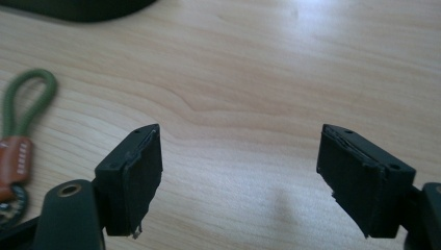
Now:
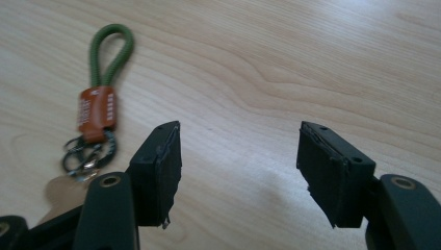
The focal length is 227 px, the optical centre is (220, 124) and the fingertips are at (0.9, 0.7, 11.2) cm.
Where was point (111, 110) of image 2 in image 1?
[22, 162]
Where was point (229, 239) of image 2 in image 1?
out of view
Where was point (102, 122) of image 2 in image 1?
[10, 177]
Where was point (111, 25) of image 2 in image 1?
[29, 70]
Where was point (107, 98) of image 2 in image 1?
[19, 148]
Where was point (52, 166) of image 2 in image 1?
out of view
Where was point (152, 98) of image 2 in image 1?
[74, 142]
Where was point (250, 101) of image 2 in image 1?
[177, 133]
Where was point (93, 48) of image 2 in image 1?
[7, 95]
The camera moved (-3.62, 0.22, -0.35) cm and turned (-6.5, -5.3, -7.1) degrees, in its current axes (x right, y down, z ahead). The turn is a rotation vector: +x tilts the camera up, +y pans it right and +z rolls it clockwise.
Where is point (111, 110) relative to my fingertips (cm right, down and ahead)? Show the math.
Same point in image 1: (22, 162)
Lens distortion: small
Corrected for the turn = (22, 162) rotated by (6.5, 5.3, 7.1) degrees = (56, 113)
Shift in x = 56 - 111 = -55 px
Pixels from centre = 56 - 220 = -164 px
Depth = (focal length * move right - pixels from centre * move ahead) / shift = (227 * (-3.62) - (-164) * (-0.35)) / (-55) = (-821.74 - 57.4) / (-55) = -879.14 / (-55) = 16.0 cm
Right of the camera = (x - centre x) * depth / focal length = (111 - 220) * 16.0 / 227 = -7.7 cm
Down from the camera = (y - centre y) * depth / focal length = (110 - 124) * 16.0 / 227 = -1.0 cm
From the fingertips = (right, down, depth) - fingertips = (-7.7, -1.0, 16.0) - (0.9, 0.7, 11.2) = (-8.6, -1.7, 4.8) cm
Between the fingers? no
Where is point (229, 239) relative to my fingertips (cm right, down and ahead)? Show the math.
Same point in image 1: out of view, so can't triangulate
Estimated depth: about 12.9 cm
Right of the camera = (x - centre x) * depth / focal length = (229 - 220) * 12.9 / 227 = 0.5 cm
Down from the camera = (y - centre y) * depth / focal length = (239 - 124) * 12.9 / 227 = 6.5 cm
From the fingertips = (right, down, depth) - fingertips = (0.5, 6.5, 12.9) - (0.9, 0.7, 11.2) = (-0.4, 5.8, 1.7) cm
Between the fingers? no
